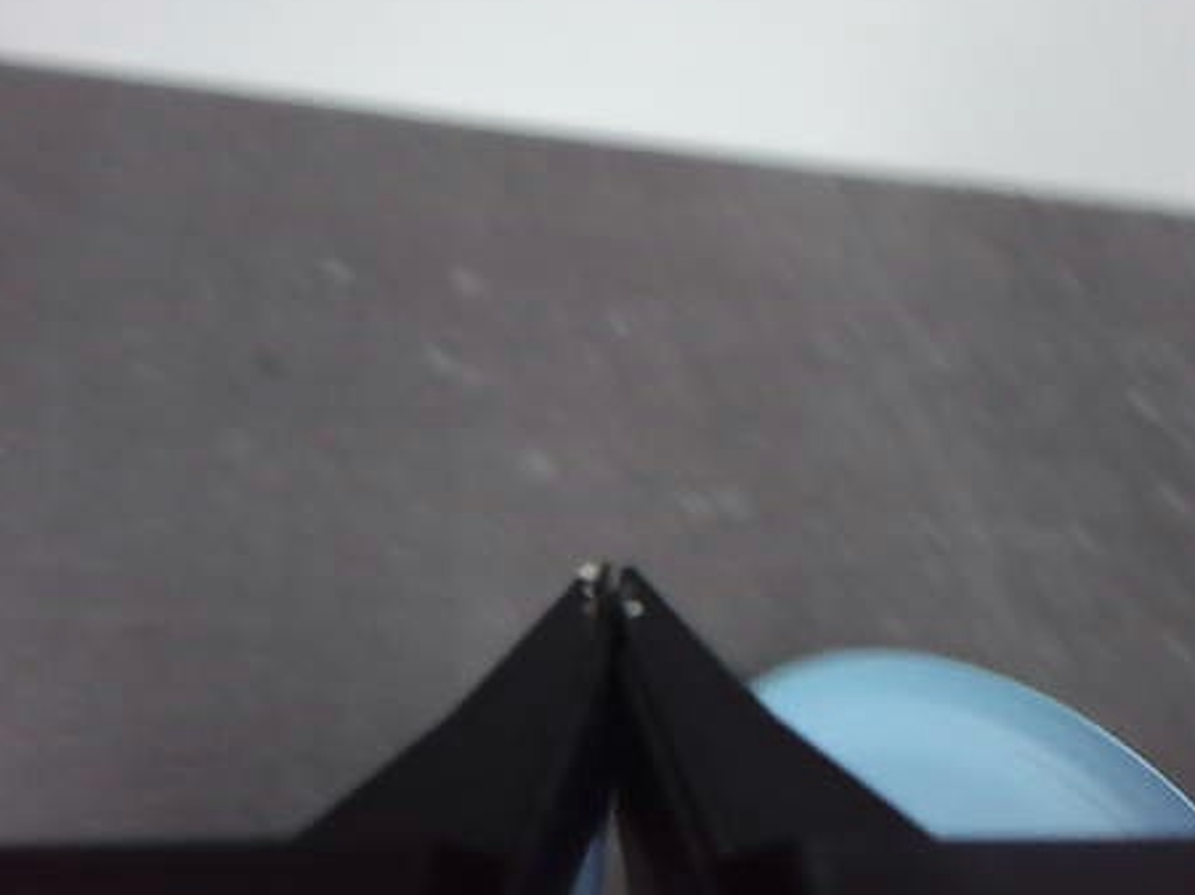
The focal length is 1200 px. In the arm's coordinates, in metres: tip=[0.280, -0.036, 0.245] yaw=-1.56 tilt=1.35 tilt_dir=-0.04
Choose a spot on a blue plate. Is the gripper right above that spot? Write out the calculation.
Blue plate: pixel (959, 750)
Where the gripper would land: below the picture
Offset right in the picture ≈ 0.175 m
Offset up in the picture ≈ 0.185 m
Picture right, in the arm's axes = (cos(yaw), sin(yaw)) = (cos(-1.56), sin(-1.56)) = (0.011, -1.000)
Picture up, in the arm's axes = (-sin(yaw), cos(yaw)) = (1.000, 0.011)
Move = offset right × picture right + offset up × picture up = 0.175 × (0.011, -1.000) + 0.185 × (1.000, 0.011) = (0.187, -0.173) m
Goal = tip + move = (0.280, -0.036) + (0.187, -0.173) = (0.467, -0.209) m
Length of the move = √(0.187² + (-0.173)²) = 0.255 m
Lined up (within 0.02 m)? 0.255 ≥ 0.02, so no
